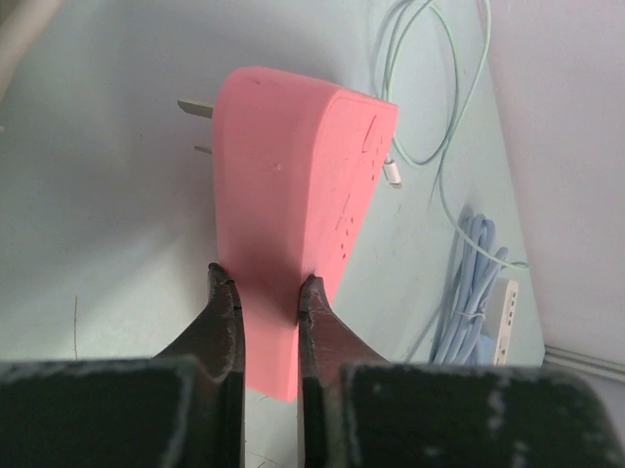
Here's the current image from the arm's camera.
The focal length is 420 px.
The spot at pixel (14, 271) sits 116 millimeters from the camera.
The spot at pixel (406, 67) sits 291 millimeters from the camera.
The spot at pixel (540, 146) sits 472 millimeters from the camera.
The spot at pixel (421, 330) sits 361 millimeters from the camera.
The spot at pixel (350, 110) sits 126 millimeters from the camera.
